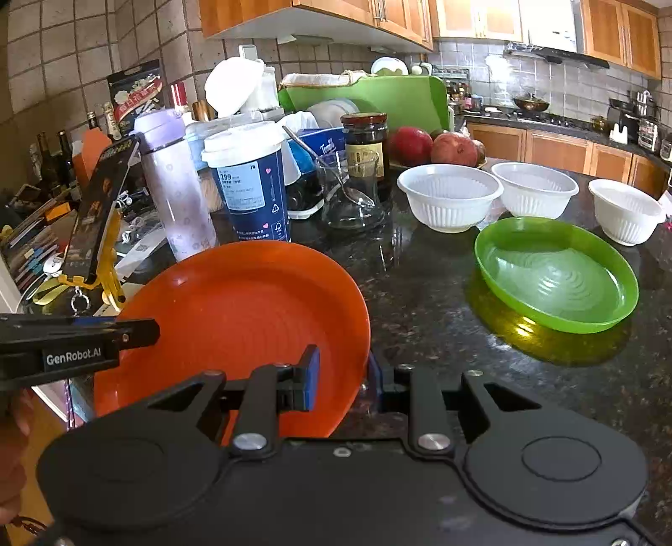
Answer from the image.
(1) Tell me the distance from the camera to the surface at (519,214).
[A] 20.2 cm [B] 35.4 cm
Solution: B
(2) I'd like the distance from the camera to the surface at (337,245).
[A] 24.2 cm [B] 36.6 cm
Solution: B
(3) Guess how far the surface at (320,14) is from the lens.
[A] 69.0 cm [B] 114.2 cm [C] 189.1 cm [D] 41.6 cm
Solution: A
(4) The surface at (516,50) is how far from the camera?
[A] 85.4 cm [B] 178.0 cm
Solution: B
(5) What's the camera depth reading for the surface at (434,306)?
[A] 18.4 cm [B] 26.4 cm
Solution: B
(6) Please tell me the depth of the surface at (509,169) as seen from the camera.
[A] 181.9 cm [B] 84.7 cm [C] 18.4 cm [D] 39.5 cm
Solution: D
